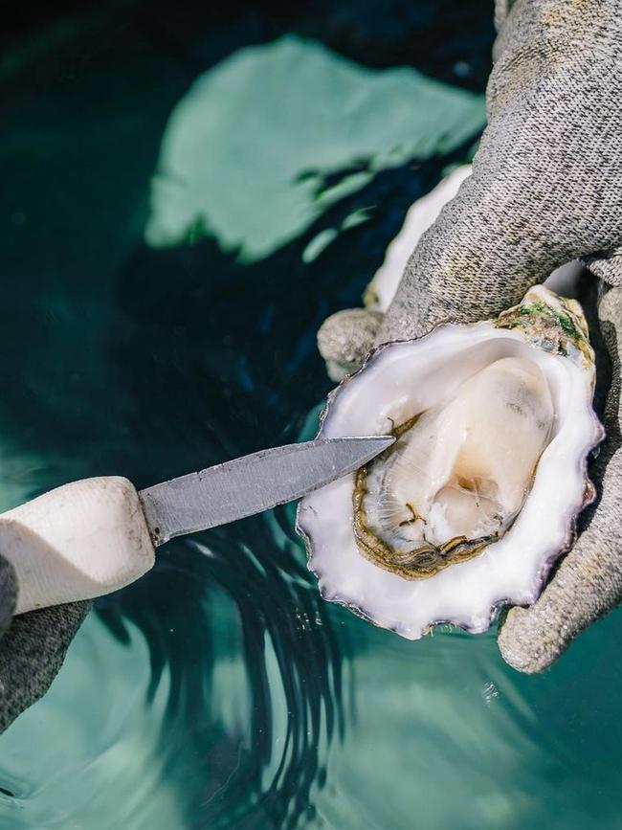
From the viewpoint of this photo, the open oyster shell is thirty-seven centimetres away.
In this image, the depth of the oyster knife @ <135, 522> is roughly thirty-two centimetres.
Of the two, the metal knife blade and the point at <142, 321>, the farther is the point at <142, 321>.
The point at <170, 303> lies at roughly forty-nine centimetres from the camera.
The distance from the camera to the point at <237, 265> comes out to forty-nine centimetres.
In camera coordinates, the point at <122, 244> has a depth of fifty centimetres.
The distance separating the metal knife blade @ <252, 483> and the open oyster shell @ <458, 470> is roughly eight centimetres.
